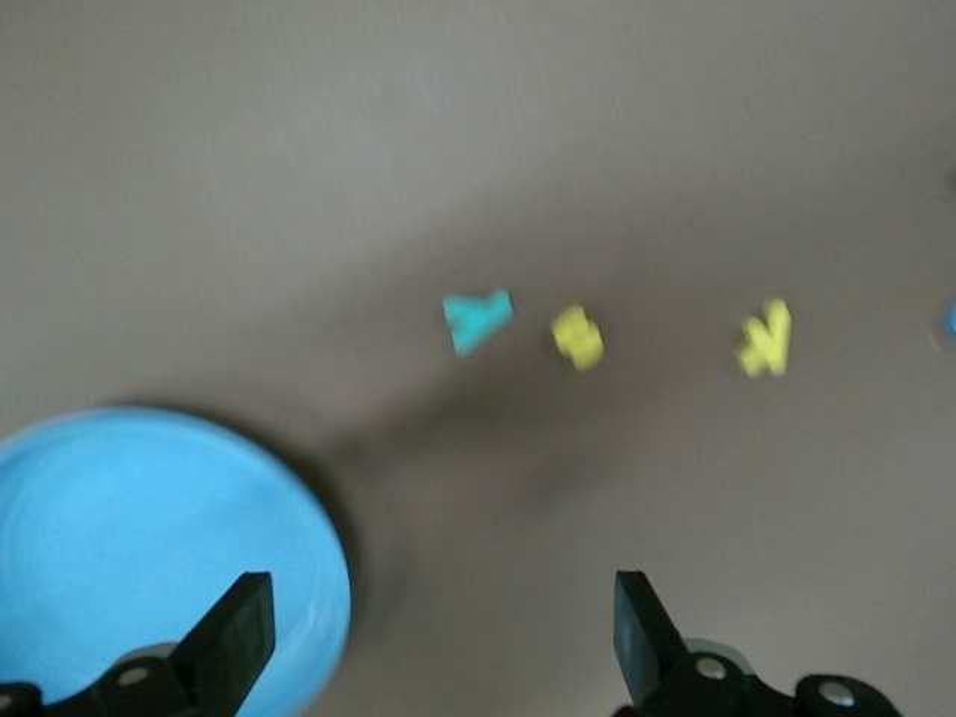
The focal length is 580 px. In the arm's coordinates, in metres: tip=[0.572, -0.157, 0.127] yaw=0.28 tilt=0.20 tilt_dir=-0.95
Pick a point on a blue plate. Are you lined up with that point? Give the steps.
Blue plate: pixel (138, 511)
Where the gripper would land: (443, 409)
Gap right in the picture ≈ -0.157 m
Gap up in the picture ≈ -0.044 m
Picture right, in the arm's axes = (cos(yaw), sin(yaw)) = (cos(0.28), sin(0.28)) = (0.961, 0.276)
Picture up, in the arm's axes = (-sin(yaw), cos(yaw)) = (-0.276, 0.961)
Move = gap right × picture right + gap up × picture up = -0.157 × (0.961, 0.276) + (-0.044) × (-0.276, 0.961) = (-0.139, -0.086) m
New position = tip + move = (0.572, -0.157) + (-0.139, -0.086) = (0.433, -0.243) m
Distance to move = √((-0.139)² + (-0.086)²) = 0.163 m
Lined up (within 0.02 m)? 0.163 ≥ 0.02, so no
